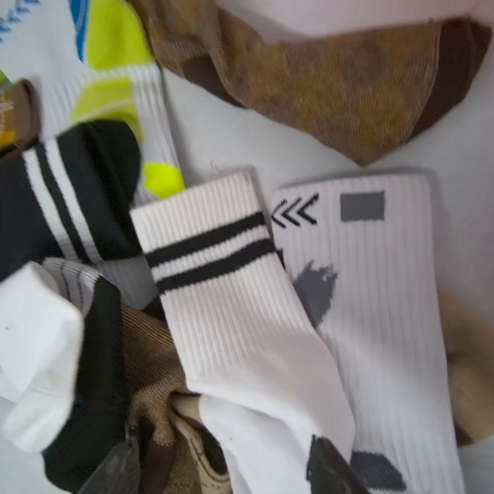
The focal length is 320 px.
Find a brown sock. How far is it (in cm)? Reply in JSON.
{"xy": [360, 89], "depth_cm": 15.6}
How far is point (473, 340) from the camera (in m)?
0.154
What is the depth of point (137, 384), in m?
0.178
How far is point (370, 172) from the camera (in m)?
0.180
